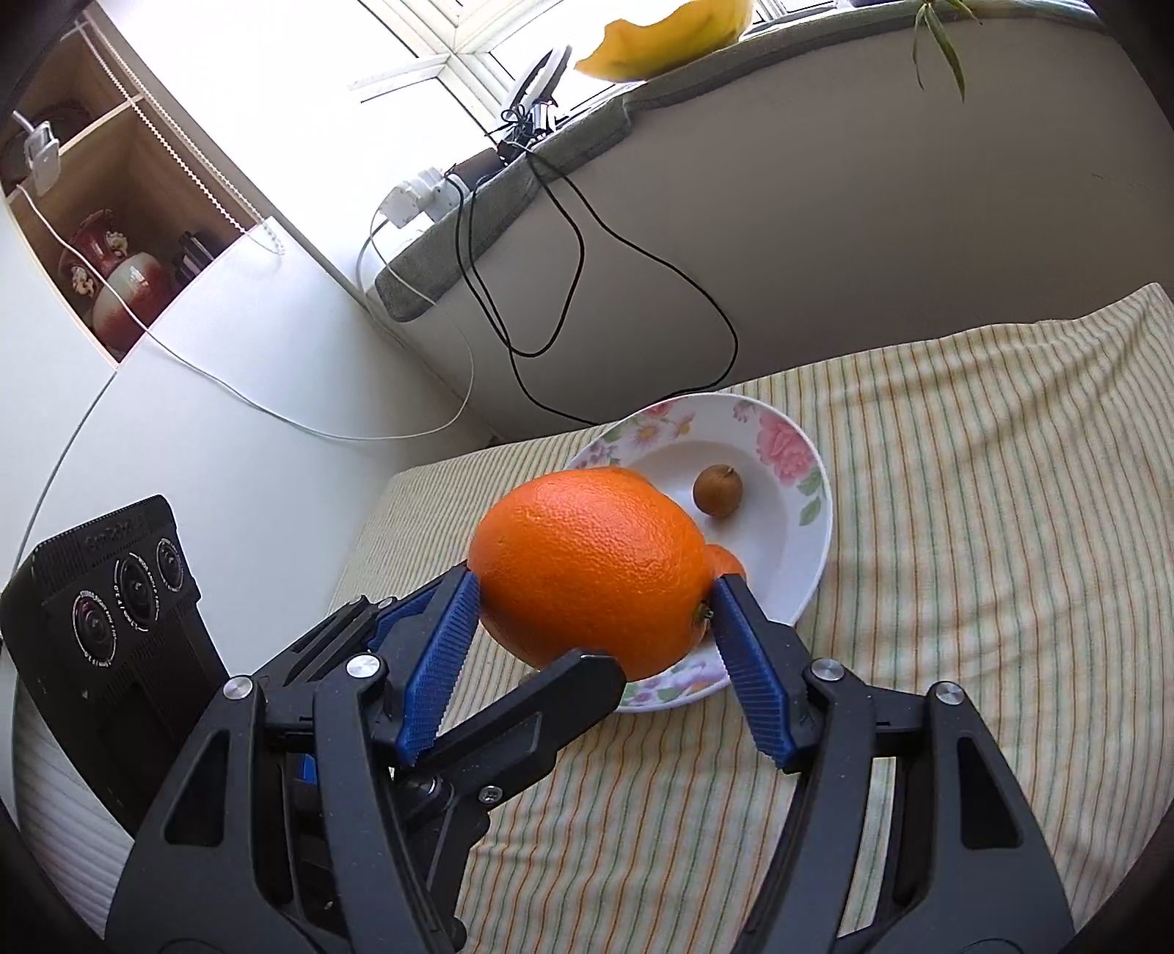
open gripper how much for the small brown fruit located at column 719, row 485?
approx. 2.5 cm
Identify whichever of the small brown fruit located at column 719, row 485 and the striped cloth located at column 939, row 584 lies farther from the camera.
the small brown fruit
